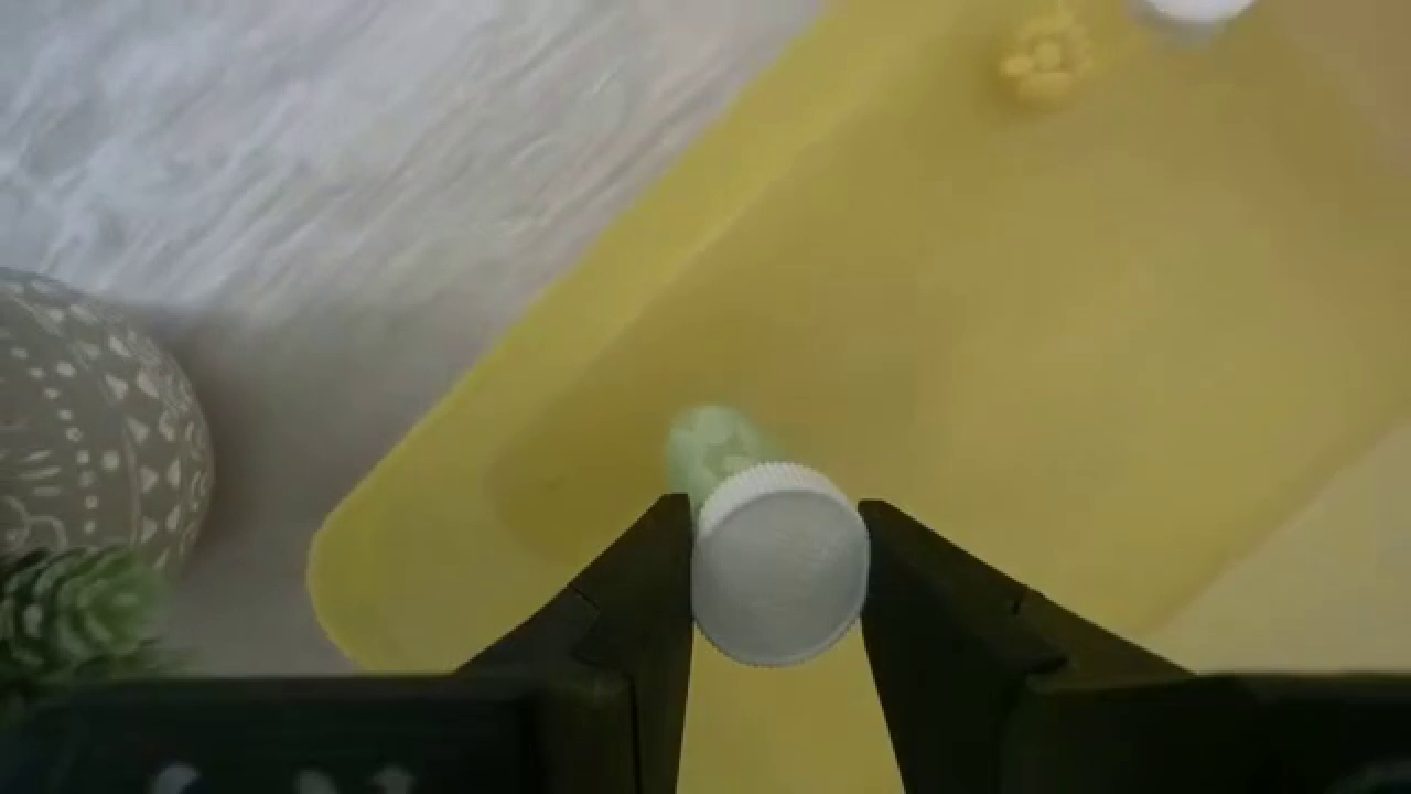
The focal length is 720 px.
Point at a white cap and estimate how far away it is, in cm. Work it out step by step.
Pixel: (781, 554)
Edges: (781, 464), (781, 664)
Size in the image = 664 − 464 = 200 px
Real size ≈ 2.7 cm
Distance from the camera = focal length × real size ÷ size in the image = 720 × 2.7 ÷ 200 = 9.7 cm
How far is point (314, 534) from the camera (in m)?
0.190
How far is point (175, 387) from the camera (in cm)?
16.4
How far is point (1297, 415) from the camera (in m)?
0.194
